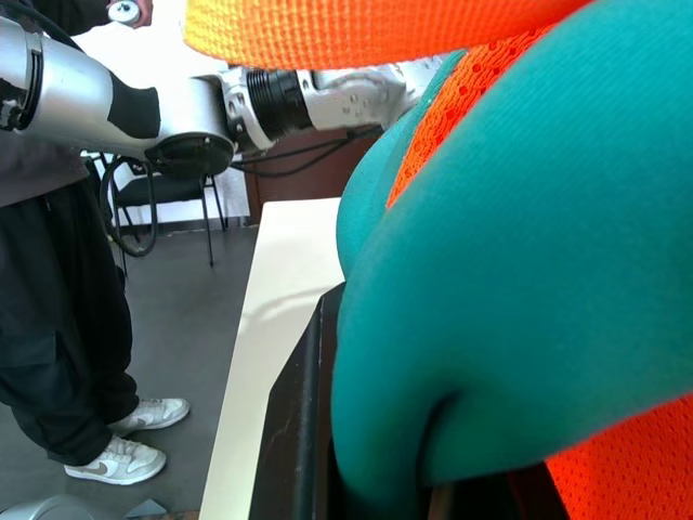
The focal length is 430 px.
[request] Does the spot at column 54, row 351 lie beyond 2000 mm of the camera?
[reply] Nope.
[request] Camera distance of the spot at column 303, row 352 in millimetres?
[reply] 70 mm.
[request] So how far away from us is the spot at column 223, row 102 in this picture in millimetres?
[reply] 323 mm.
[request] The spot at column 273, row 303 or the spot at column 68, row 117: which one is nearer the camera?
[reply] The spot at column 68, row 117.
